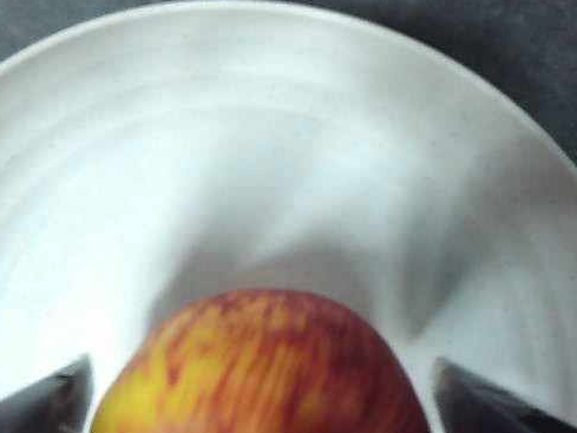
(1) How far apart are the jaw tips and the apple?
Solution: 5.0 centimetres
